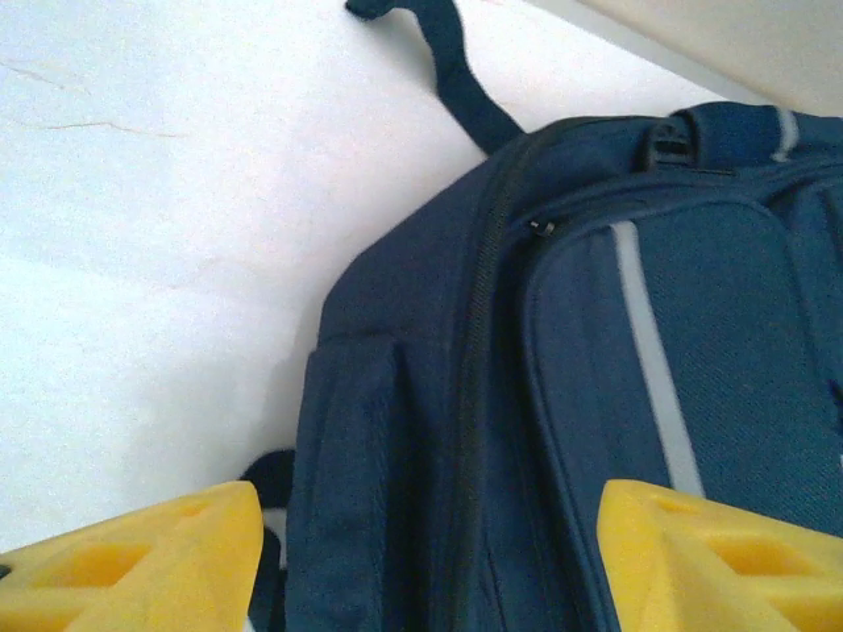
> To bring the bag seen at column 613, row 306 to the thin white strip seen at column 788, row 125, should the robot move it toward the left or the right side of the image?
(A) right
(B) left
A
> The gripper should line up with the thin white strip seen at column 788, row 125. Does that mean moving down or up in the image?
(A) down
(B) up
B
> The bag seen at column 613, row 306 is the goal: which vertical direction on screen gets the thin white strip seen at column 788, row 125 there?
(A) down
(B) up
A
